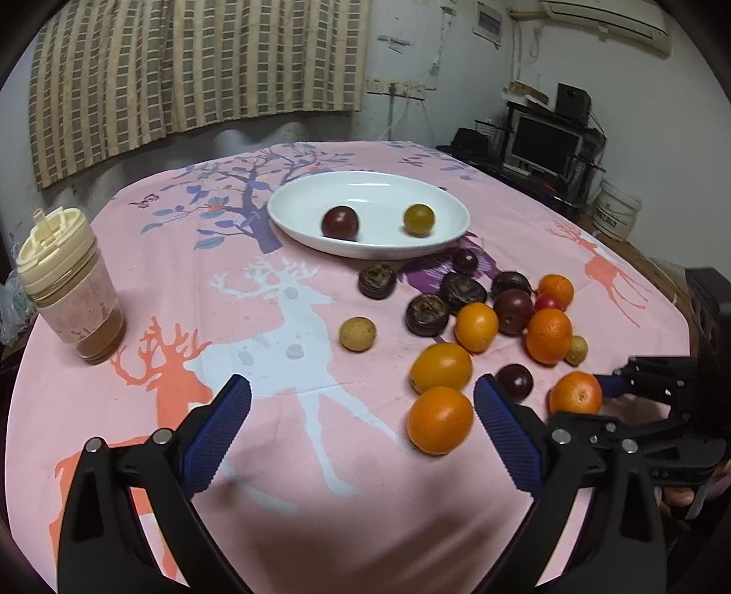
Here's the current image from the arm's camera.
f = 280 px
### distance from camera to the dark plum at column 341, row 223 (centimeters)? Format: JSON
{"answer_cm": 28.0}

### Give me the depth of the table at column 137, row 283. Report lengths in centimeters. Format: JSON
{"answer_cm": 23.5}

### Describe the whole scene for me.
A table with a pink cloth printed with deer and trees holds a scattering of round orange, dark and greenish fruit-like items, a white dish and a jar with a cream lid. Black gripper jaws with blue pads reach in from the bottom, and another gripper is at the right. Behind the table are a checked curtain, a pale wall and a dark stand with a screen on it.

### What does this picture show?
It shows robot grippers at a pink-covered table with assorted round fruit-like items and a white dish.

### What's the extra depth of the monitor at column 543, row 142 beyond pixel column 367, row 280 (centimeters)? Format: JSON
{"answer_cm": 89.7}

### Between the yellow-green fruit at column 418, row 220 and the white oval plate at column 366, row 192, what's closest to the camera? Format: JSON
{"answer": "yellow-green fruit"}

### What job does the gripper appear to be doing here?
It seems to be sorting round fruits from the table onto a plate.

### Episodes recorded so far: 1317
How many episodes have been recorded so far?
1317 episodes

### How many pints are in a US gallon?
8 pints

